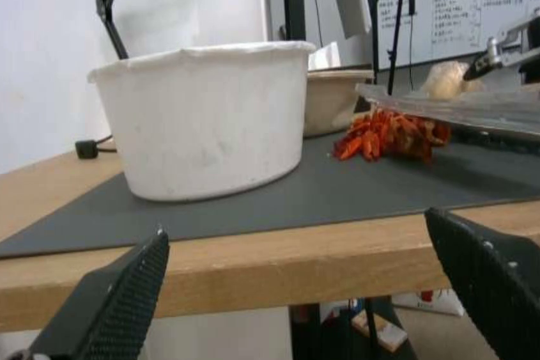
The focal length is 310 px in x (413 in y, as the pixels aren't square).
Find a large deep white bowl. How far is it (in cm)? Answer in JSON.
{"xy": [204, 123], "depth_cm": 25.0}
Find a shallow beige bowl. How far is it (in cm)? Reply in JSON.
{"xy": [333, 101], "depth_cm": 46.0}
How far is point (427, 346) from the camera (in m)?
1.206
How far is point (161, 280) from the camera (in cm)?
11.0
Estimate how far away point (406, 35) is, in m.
2.399
